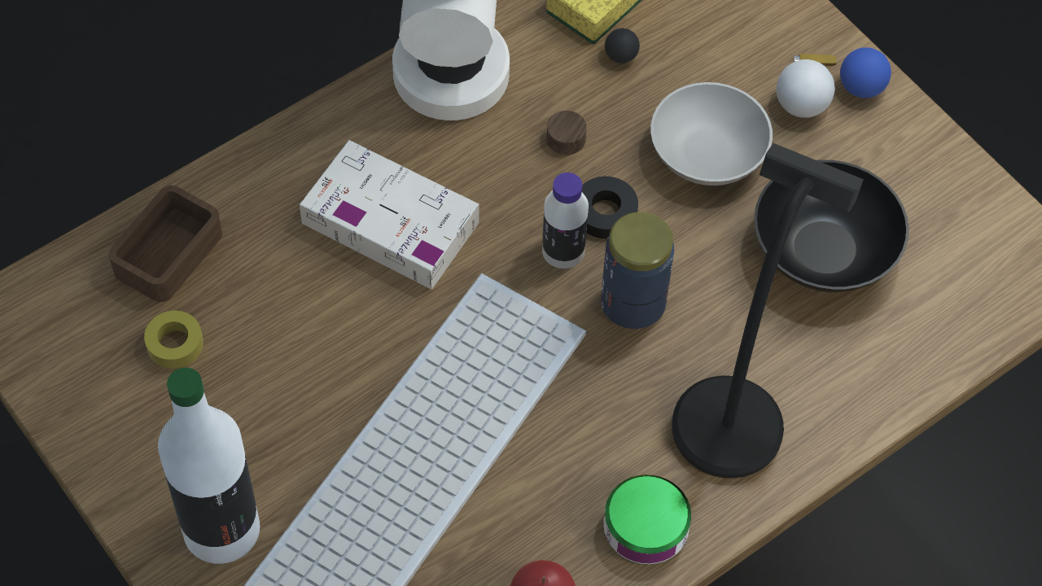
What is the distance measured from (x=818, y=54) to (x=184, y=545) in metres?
0.91

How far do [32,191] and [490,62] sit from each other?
105.6 cm

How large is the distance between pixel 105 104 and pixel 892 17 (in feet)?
4.10

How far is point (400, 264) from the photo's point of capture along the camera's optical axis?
218.0cm

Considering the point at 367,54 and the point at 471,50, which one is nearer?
the point at 471,50

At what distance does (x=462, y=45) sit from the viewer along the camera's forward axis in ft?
7.22

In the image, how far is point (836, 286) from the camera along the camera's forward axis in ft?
7.17

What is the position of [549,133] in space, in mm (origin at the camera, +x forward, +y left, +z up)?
(2268, -31, 176)

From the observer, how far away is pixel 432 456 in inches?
81.39

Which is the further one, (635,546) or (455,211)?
(455,211)

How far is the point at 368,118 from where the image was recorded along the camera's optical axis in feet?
7.55

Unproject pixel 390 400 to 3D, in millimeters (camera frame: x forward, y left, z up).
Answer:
(2103, 133, -109)

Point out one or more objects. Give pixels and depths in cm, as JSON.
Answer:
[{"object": "box", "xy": [390, 214], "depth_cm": 219.1}, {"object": "can", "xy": [647, 519], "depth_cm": 201.6}]

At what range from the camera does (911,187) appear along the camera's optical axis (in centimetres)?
226.7

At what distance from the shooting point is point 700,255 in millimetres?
2216

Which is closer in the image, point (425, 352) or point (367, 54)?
point (425, 352)

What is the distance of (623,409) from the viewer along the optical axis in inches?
83.37

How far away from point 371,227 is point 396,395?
19.3 cm
